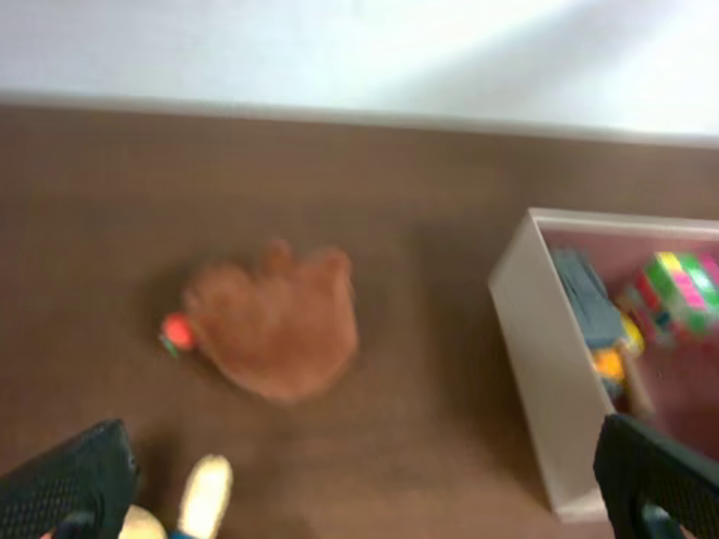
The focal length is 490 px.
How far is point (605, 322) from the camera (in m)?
0.335
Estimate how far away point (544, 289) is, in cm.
34.2
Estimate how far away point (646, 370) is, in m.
0.401
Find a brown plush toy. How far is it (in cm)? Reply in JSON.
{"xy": [267, 321], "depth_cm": 29.6}
